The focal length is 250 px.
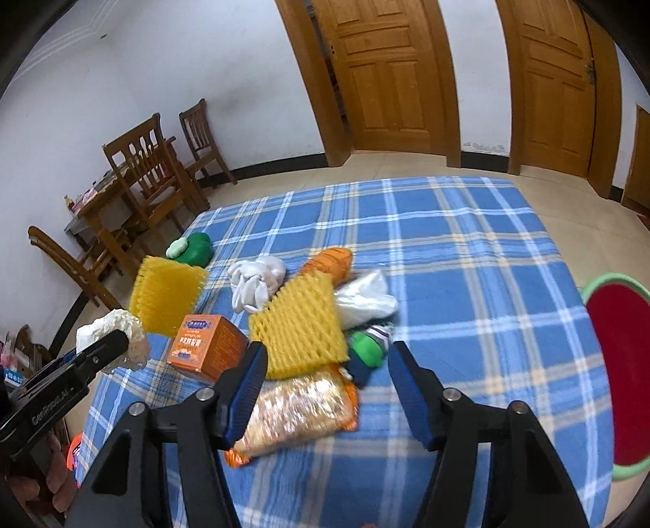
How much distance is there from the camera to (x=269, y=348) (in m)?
0.164

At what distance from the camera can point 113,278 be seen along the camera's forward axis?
1.750 meters

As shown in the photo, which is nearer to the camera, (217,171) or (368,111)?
(368,111)

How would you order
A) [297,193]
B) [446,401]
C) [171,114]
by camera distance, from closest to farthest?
[446,401], [297,193], [171,114]

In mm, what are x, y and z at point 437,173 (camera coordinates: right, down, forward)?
(723, -602, 1435)

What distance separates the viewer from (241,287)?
0.201m

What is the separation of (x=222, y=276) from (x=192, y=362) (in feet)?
0.488

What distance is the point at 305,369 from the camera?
0.147m

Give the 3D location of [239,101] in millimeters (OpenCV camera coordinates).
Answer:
(-681, -1324, 1627)

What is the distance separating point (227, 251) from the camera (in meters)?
0.323

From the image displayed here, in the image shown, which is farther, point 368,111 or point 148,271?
point 368,111

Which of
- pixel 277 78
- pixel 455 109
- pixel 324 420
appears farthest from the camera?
pixel 277 78

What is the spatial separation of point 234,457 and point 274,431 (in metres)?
0.040

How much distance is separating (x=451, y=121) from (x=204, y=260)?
63.25 inches

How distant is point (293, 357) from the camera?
14.8 centimetres

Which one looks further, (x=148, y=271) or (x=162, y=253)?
(x=162, y=253)

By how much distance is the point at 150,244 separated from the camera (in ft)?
5.508

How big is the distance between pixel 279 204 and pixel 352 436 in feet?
1.083

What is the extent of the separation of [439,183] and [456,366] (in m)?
0.259

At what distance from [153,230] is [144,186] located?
272mm

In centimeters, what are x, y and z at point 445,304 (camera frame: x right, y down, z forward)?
(9.6, 3.1, 18.1)

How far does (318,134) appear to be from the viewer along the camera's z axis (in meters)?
1.691

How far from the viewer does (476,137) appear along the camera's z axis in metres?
1.236
